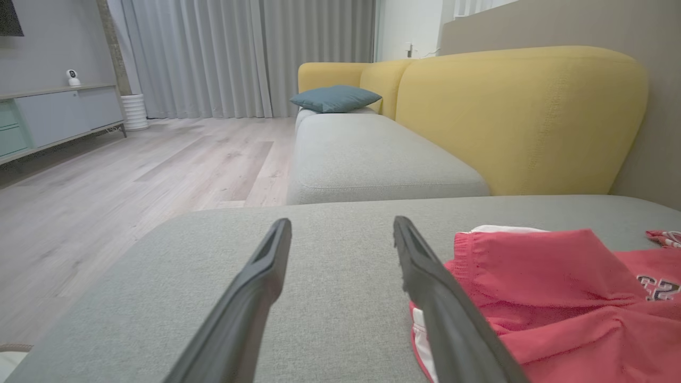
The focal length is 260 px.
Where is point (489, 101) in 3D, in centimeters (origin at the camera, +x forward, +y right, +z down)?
(76.6, 44.7, -30.5)

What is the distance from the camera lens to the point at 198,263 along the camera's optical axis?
338 millimetres

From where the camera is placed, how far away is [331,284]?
0.969 feet

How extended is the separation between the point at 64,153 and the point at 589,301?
10.165 feet

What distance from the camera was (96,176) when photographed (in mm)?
1577

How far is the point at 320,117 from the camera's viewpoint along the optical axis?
57.25 inches

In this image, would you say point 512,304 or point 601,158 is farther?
point 601,158

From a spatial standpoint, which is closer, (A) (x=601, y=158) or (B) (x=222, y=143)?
(A) (x=601, y=158)

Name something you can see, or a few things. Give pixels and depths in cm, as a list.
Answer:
- yellow backrest (522, 116): 65.0 cm

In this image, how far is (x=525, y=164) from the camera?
2.165ft

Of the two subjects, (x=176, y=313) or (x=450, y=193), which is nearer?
(x=176, y=313)

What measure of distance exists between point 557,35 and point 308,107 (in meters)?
1.342

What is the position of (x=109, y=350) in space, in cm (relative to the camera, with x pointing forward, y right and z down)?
(23.1, -21.6, 13.8)

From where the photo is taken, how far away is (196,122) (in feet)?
10.529

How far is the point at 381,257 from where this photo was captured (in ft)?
1.099

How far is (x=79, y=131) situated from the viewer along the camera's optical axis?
1.962m

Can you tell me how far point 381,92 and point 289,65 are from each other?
2.106m

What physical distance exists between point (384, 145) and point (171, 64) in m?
3.639
